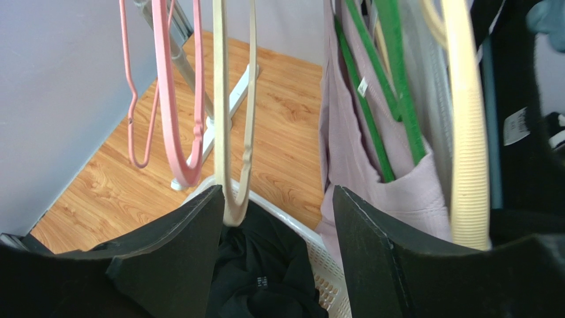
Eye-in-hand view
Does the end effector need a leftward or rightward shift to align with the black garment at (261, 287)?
I'd say left.

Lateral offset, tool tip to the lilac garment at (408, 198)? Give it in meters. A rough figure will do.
For the lilac garment at (408, 198): 0.08 m to the right.

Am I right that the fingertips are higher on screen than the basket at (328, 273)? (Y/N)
Y.

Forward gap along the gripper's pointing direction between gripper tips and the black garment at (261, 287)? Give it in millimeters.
Close to 32 mm.

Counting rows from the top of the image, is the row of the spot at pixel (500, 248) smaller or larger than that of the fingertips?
The row number is larger for the spot at pixel (500, 248).

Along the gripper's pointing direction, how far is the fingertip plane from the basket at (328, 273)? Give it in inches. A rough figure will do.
Estimated 3 in.

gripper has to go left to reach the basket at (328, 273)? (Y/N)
N

